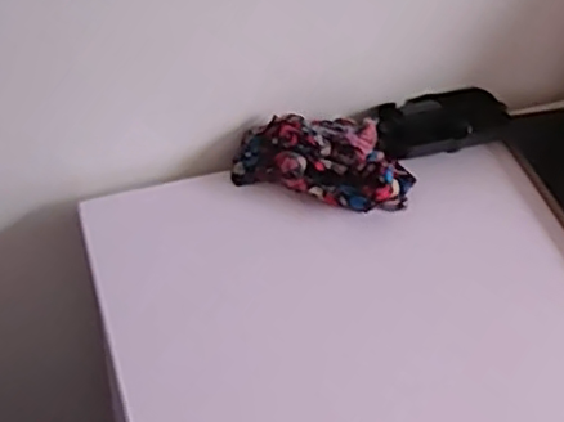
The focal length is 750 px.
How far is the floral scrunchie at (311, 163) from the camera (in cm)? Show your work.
Endpoints: (241, 138), (416, 177)
Actual size ~ 13.3 cm
Apparent size = sqrt((416 - 241)**2 + (177 - 138)**2) = 179 px
Distance = focal length * actual size / apparent size = 750 * 13.3 / 179 = 55.7 cm
